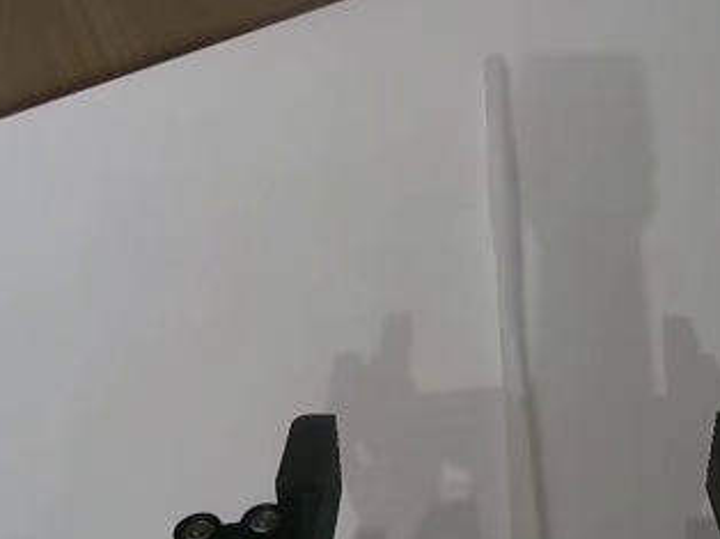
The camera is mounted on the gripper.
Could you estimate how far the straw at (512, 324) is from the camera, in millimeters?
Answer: approximately 260 millimeters
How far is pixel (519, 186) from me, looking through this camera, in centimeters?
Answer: approximately 30 centimeters
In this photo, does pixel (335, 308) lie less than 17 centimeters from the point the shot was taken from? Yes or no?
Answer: no
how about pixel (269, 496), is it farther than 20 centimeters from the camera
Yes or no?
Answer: yes
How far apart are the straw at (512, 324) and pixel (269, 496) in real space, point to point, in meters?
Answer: approximately 0.08 meters
